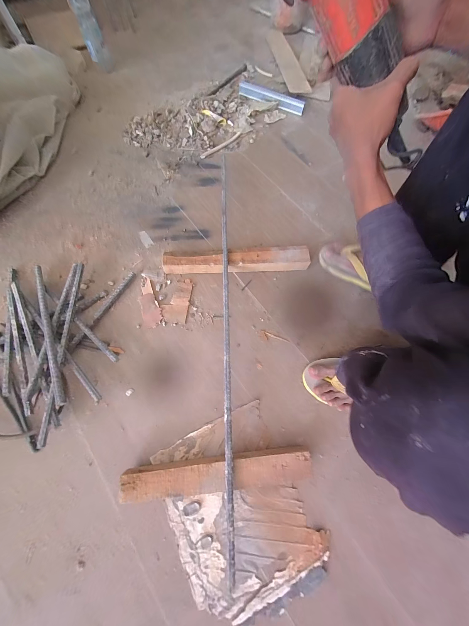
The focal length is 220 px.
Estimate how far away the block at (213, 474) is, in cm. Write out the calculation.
Opposite edges: (120, 486), (310, 463)
Real size ≈ 33.9 cm
Size in pixels = √((310 - 120)² + (486 - 463)²) = 191 px
Distance = focal length · real size / size in pixels = 220 · 33.9 / 191 = 39.0 cm
